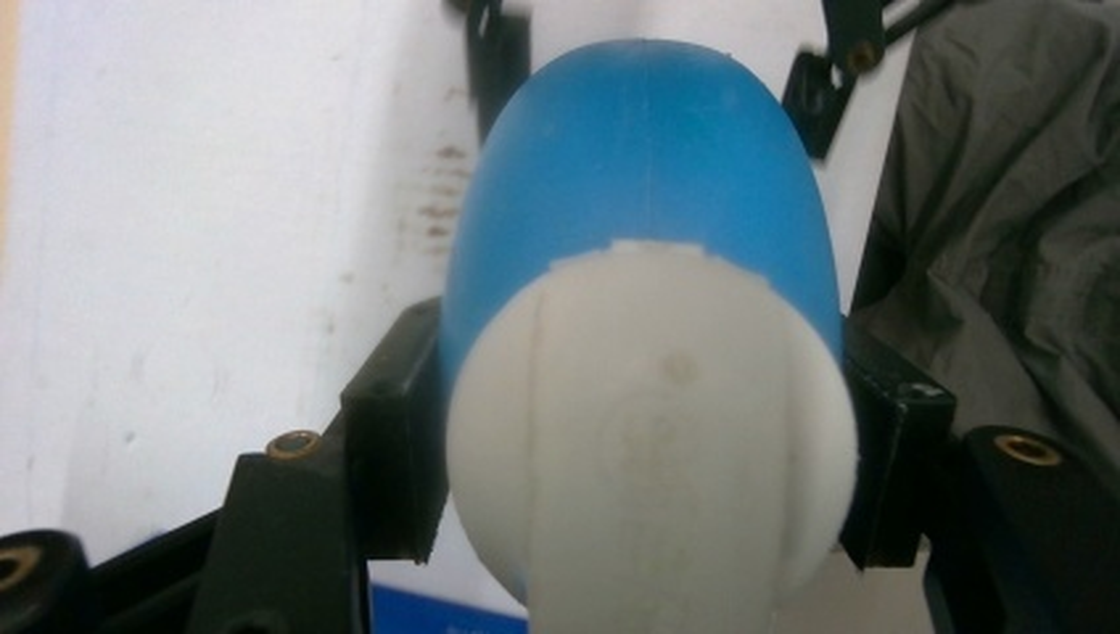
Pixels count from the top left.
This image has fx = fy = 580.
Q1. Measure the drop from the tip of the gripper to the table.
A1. 21.4 cm.

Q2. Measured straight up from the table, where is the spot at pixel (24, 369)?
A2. 0.0 cm.

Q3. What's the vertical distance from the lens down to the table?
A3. 32.7 cm.

